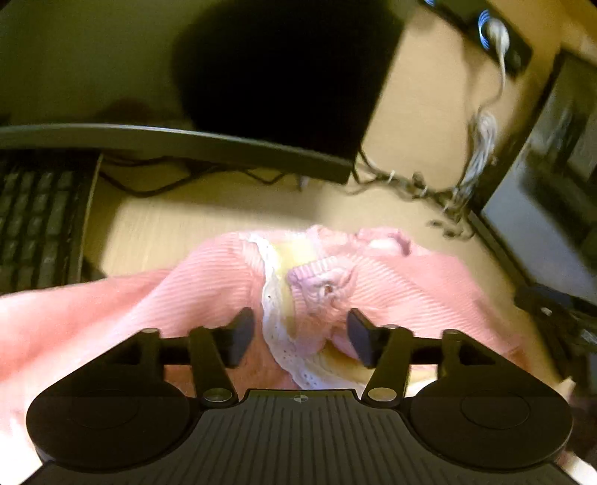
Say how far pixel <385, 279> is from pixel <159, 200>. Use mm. 207 mm
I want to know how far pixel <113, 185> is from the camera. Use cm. 21.9 cm
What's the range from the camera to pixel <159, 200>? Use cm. 23.3 cm
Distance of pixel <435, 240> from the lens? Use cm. 35.9 cm
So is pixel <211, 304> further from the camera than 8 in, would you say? no
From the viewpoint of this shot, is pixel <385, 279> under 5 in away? no
